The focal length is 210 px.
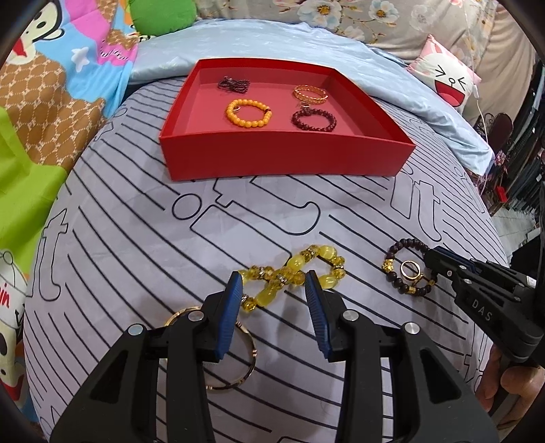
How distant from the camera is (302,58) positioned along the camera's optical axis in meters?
0.346

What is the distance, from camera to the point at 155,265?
0.432ft

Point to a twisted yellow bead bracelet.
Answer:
[296, 262]

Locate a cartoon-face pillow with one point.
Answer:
(450, 85)

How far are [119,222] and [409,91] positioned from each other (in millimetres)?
683

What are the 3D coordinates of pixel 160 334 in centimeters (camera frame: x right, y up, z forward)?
(-4.7, -4.7, 6.9)

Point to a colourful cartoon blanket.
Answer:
(51,85)

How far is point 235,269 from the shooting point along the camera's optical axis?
140 mm

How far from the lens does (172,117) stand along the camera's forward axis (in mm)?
157

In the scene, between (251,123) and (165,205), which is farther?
(251,123)

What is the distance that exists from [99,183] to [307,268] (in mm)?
216

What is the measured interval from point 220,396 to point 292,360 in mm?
52

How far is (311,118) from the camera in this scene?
25.8 cm

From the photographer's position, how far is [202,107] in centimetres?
24.1

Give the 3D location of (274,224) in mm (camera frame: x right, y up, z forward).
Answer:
(1, -2, 162)

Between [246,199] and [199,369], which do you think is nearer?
[199,369]

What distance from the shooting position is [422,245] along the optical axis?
0.170 metres

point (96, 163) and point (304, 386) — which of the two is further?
point (96, 163)

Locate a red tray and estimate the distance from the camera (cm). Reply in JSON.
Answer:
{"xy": [283, 164], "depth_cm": 17.5}

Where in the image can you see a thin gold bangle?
[254, 354]

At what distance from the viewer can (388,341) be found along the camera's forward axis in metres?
0.064

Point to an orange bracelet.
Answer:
(249, 112)

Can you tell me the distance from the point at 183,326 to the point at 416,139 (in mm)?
414
